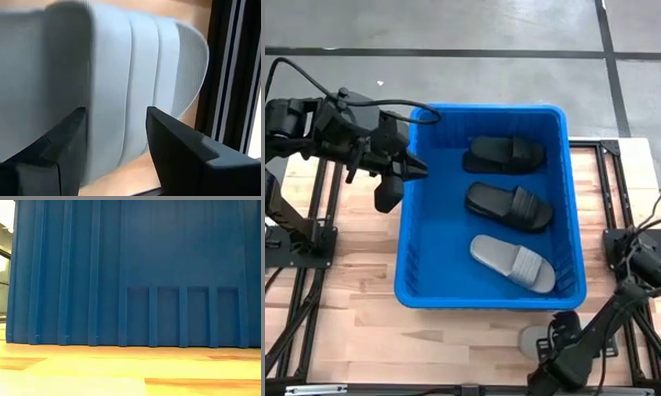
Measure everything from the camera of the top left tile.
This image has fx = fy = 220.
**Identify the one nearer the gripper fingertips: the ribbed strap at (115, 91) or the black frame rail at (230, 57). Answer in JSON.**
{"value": "ribbed strap"}

